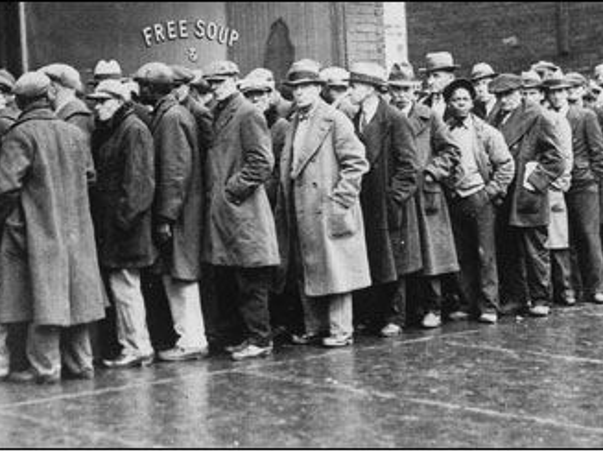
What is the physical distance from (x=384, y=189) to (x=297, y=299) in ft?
3.40

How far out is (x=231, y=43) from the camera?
37.7 feet

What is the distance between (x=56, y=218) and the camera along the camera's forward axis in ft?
24.6

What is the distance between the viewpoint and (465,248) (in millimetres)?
10037

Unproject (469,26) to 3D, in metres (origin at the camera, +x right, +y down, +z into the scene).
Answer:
(2.51, -2.99, 19.18)

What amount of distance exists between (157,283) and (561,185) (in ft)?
12.0

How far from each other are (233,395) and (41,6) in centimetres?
621

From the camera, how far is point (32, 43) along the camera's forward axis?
39.3 feet

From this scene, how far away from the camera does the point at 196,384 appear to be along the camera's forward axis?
746 centimetres

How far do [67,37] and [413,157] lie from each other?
15.0ft

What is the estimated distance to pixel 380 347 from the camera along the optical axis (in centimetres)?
880

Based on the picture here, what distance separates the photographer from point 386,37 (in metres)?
14.1

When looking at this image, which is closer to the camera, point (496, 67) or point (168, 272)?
point (168, 272)

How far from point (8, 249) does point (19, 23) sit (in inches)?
200

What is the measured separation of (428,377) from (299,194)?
70.0 inches

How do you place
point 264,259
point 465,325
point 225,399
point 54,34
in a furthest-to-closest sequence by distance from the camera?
1. point 54,34
2. point 465,325
3. point 264,259
4. point 225,399

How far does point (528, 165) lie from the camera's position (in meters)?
10.2

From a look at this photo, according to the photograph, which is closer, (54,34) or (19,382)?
(19,382)

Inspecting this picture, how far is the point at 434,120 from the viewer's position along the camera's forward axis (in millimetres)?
9445

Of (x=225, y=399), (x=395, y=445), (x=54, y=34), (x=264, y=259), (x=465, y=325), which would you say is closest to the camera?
(x=395, y=445)

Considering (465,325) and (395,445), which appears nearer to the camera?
(395,445)

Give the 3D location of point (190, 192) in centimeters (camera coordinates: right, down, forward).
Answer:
(-74, -22, 839)

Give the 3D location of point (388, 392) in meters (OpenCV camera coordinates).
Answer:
(0.49, 0.94, 7.21)
